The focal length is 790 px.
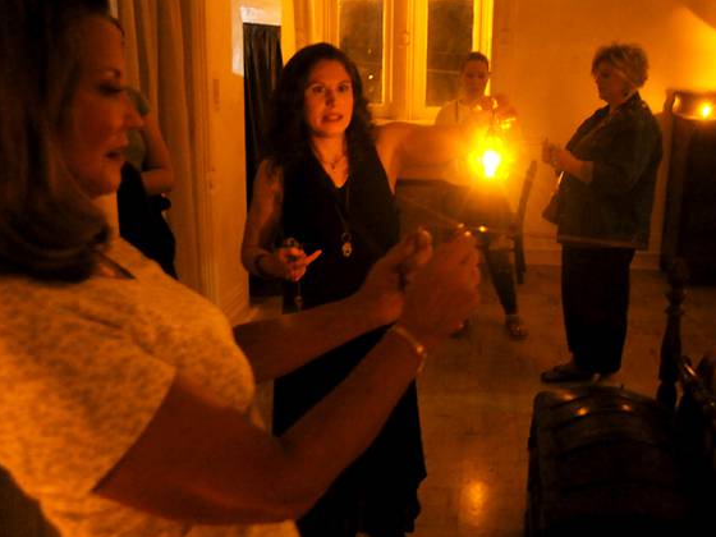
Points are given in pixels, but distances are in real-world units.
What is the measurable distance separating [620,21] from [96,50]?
5786 mm

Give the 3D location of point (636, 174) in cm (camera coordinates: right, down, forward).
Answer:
(115, -39, 330)

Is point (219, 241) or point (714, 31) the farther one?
point (714, 31)

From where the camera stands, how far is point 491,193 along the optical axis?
2.02m

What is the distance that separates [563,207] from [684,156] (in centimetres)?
263

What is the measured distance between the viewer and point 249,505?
83 centimetres

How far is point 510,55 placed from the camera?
19.9 feet

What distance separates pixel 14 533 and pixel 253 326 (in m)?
1.17

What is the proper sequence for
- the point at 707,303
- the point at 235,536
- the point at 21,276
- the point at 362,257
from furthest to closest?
the point at 707,303, the point at 362,257, the point at 235,536, the point at 21,276

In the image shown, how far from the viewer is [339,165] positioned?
2191 mm

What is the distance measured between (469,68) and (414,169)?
2102mm

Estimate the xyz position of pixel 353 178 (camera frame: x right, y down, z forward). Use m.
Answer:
(-0.01, -0.25, 2.17)

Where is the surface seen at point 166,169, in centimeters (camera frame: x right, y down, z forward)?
(-69, -36, 286)

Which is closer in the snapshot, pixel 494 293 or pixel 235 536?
pixel 235 536

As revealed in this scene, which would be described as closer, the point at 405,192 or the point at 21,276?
the point at 21,276

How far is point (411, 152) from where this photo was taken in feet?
7.84

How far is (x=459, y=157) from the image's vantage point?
7.10 ft

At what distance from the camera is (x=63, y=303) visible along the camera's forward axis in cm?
78

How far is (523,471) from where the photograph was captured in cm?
314

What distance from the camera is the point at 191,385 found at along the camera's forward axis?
0.83 metres

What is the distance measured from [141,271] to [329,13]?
20.5 feet

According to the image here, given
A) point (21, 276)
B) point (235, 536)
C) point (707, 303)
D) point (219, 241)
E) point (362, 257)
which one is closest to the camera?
point (21, 276)

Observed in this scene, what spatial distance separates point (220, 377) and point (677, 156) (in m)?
5.63
